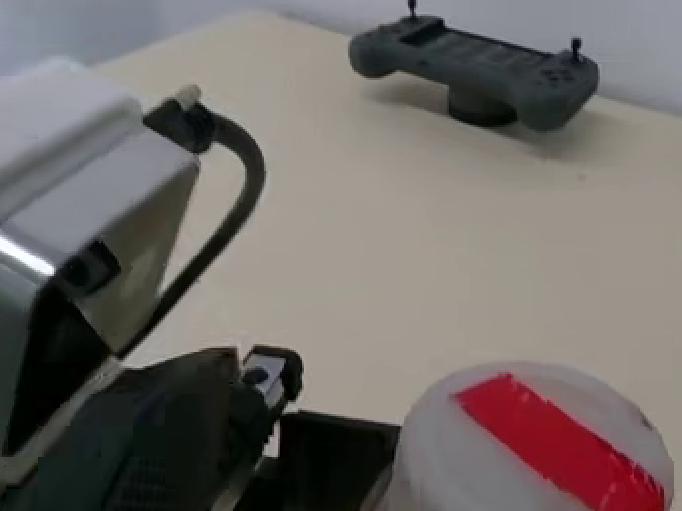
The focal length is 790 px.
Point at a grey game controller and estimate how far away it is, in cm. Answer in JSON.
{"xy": [502, 80], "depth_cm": 59.3}
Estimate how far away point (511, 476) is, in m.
0.092
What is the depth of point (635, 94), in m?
0.688
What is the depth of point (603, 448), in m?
0.096
